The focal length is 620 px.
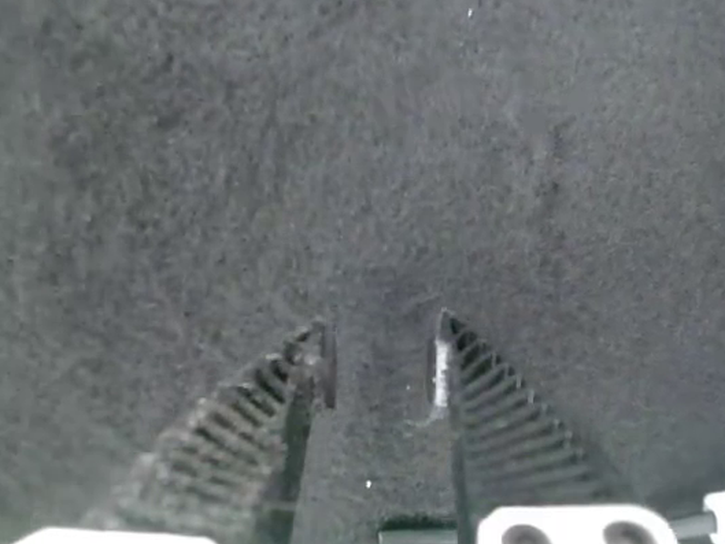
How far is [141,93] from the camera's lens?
132 millimetres

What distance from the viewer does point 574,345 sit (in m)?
0.137

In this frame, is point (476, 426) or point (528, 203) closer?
point (476, 426)

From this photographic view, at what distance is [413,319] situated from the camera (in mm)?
137

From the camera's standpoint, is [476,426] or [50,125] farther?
[50,125]

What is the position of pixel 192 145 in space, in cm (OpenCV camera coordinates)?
(-3.6, -2.7, 13.3)

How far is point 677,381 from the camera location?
0.137 meters

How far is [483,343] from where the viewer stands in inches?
4.57

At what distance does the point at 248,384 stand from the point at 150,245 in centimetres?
4.7

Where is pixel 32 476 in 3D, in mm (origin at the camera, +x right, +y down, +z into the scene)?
(-76, 47, 148)

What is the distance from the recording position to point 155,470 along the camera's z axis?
9.0 cm

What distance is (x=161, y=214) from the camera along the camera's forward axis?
0.446 feet

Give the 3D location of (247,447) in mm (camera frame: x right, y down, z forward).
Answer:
(-17, 26, 95)

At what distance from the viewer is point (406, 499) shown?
0.144 metres

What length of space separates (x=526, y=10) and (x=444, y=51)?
0.018 m

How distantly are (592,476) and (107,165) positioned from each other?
0.111m

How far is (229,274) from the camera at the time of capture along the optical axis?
0.137 metres

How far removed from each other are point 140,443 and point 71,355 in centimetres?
2.5

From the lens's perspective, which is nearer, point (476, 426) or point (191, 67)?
point (476, 426)
